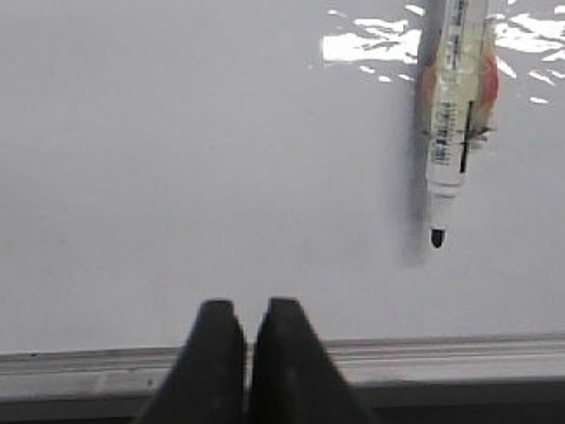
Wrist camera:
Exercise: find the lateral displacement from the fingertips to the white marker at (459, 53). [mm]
right 81
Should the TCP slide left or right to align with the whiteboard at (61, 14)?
left
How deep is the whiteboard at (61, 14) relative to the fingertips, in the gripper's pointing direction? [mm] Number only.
237
